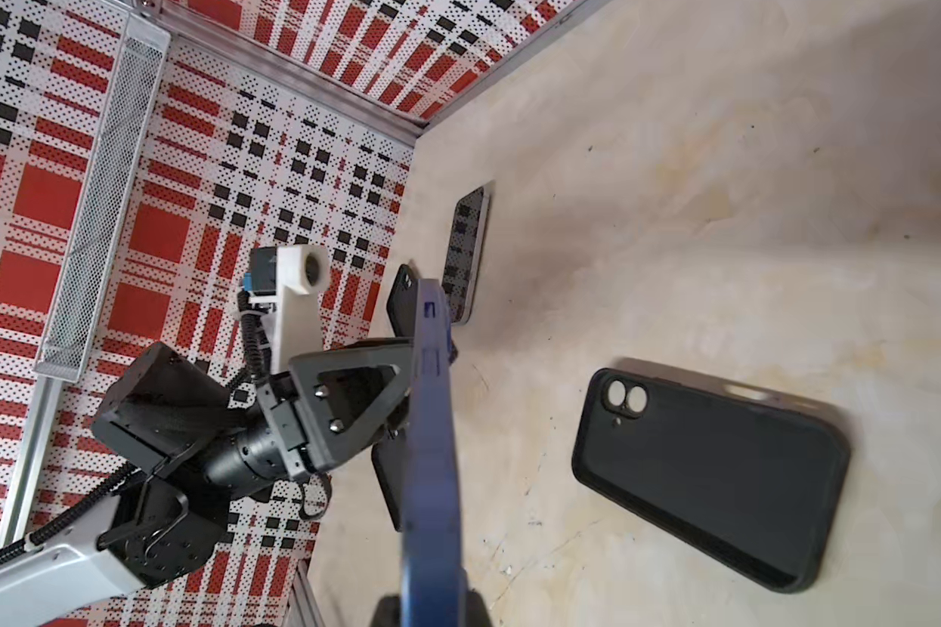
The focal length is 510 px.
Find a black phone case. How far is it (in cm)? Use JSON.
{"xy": [730, 468], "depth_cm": 25.6}
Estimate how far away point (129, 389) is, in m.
0.325
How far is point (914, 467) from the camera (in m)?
0.195
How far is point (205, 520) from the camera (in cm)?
36.5
